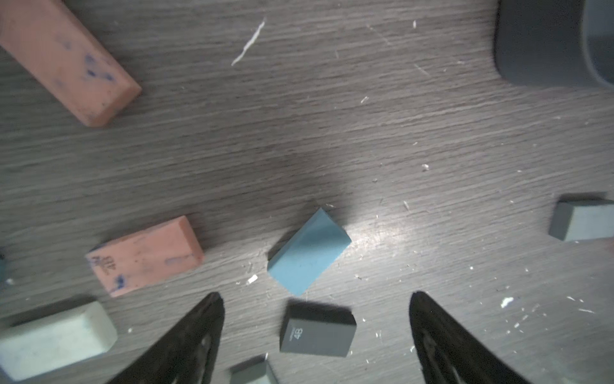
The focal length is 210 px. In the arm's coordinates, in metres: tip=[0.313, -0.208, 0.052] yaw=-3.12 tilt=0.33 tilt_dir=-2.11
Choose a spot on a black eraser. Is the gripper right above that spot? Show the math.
Black eraser: at (317, 332)
Where the gripper would land: (304, 271)
Gap right in the picture ≈ 0.008 m
Gap up in the picture ≈ -0.040 m
Picture right, in the arm's axes = (cos(yaw), sin(yaw)) = (cos(-3.12), sin(-3.12)) = (-1.000, -0.022)
Picture up, in the arm's axes = (-sin(yaw), cos(yaw)) = (0.022, -1.000)
Move = gap right × picture right + gap up × picture up = 0.008 × (-1.000, -0.022) + (-0.040) × (0.022, -1.000) = (-0.009, 0.040) m
Goal = tip + move = (0.313, -0.208) + (-0.009, 0.040) = (0.304, -0.168) m
Distance to move = √((-0.009)² + 0.040²) = 0.041 m
Lined up (within 0.02 m)? 0.041 ≥ 0.02, so no
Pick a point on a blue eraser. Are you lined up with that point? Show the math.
Blue eraser: at (309, 253)
Where the gripper would land: (304, 271)
Gap right in the picture ≈ 0.002 m
Gap up in the picture ≈ 0.010 m
Picture right, in the arm's axes = (cos(yaw), sin(yaw)) = (cos(-3.12), sin(-3.12)) = (-1.000, -0.022)
Picture up, in the arm's axes = (-sin(yaw), cos(yaw)) = (0.022, -1.000)
Move = gap right × picture right + gap up × picture up = 0.002 × (-1.000, -0.022) + 0.010 × (0.022, -1.000) = (-0.002, -0.010) m
Goal = tip + move = (0.313, -0.208) + (-0.002, -0.010) = (0.311, -0.218) m
Distance to move = √((-0.002)² + (-0.010)²) = 0.010 m
Lined up (within 0.02 m)? 0.010 < 0.02, so yes
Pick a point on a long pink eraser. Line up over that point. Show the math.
Long pink eraser: at (66, 60)
Where the gripper would land: (304, 271)
Gap right in the picture ≈ -0.094 m
Gap up in the picture ≈ 0.096 m
Picture right, in the arm's axes = (cos(yaw), sin(yaw)) = (cos(-3.12), sin(-3.12)) = (-1.000, -0.022)
Picture up, in the arm's axes = (-sin(yaw), cos(yaw)) = (0.022, -1.000)
Move = gap right × picture right + gap up × picture up = -0.094 × (-1.000, -0.022) + 0.096 × (0.022, -1.000) = (0.096, -0.094) m
Goal = tip + move = (0.313, -0.208) + (0.096, -0.094) = (0.409, -0.302) m
Distance to move = √(0.096² + (-0.094)²) = 0.134 m
Already lined up (within 0.02 m)? 0.134 ≥ 0.02, so no
